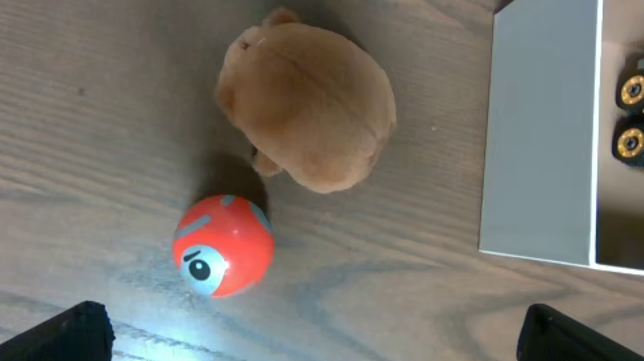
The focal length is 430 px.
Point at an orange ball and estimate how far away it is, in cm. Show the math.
Location: (223, 233)
Edge pixels: (177, 267), (267, 222)
Apparent size = √((267 − 177)² + (267 − 222)²) = 101 px
Real size ≈ 5.4 cm
Distance from the camera = focal length × real size ÷ apparent size = 430 × 5.4 ÷ 101 = 23.0 cm
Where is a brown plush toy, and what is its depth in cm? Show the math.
Location: (303, 91)
Edge pixels: (222, 66), (383, 144)
Apparent size = √((383 − 222)² + (144 − 66)²) = 179 px
Real size ≈ 10.2 cm
Distance from the camera = focal length × real size ÷ apparent size = 430 × 10.2 ÷ 179 = 24.5 cm
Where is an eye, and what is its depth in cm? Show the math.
Location: (203, 265)
Edge pixels: (182, 258), (222, 278)
Apparent size = √((222 − 182)² + (278 − 258)²) = 45 px
Real size ≈ 2.4 cm
Distance from the camera = focal length × real size ÷ apparent size = 430 × 2.4 ÷ 45 = 22.9 cm
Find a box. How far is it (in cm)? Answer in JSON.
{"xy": [632, 1], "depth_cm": 29.1}
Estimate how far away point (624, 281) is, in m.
0.337
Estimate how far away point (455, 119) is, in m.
0.325
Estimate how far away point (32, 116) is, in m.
0.273
